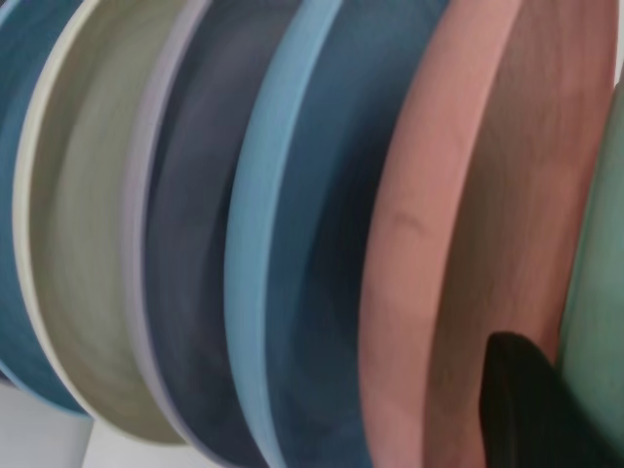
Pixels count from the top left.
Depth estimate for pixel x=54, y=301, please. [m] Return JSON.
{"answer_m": 0.173}
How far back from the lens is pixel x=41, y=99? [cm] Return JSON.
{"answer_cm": 15.6}
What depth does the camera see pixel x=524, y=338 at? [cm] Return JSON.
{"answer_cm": 12.2}
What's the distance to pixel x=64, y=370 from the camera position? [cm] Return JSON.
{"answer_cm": 17.7}
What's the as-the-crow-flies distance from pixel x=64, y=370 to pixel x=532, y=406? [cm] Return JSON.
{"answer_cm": 13.6}
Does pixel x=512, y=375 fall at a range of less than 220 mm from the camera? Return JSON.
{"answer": true}
